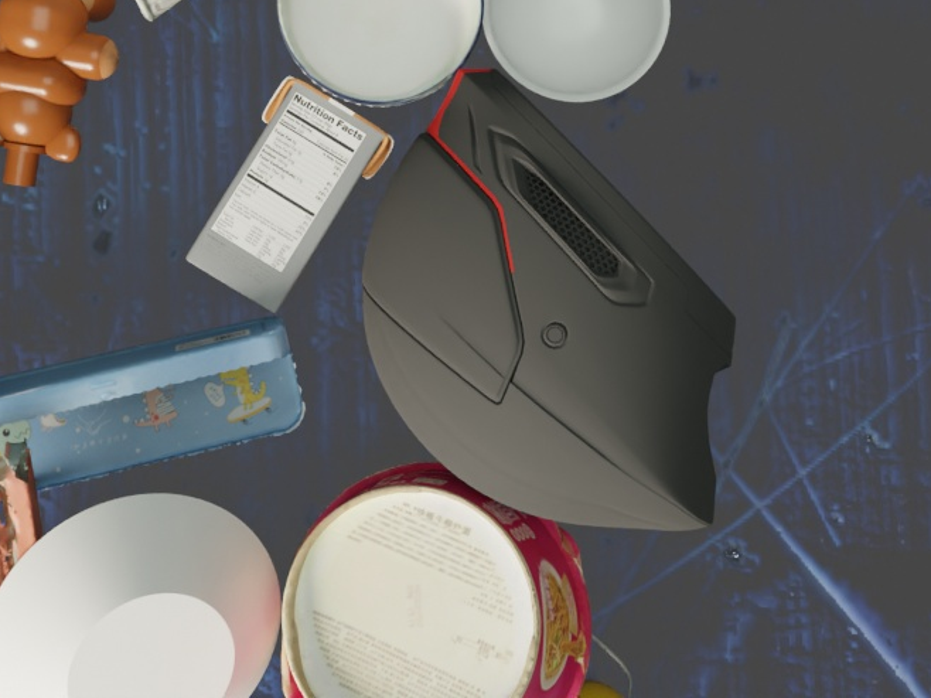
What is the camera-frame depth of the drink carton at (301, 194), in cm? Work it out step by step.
Edge pixels: (343, 104), (232, 290)
True span across the line of sight ≈ 12.8 cm
Span in pixels = √((343 − 232)² + (290 − 104)²) = 217 px
Focal length ≈ 1300 px
Distance = focal length × true span / span in pixels = 1300 × 12.8 / 217 = 76.7 cm
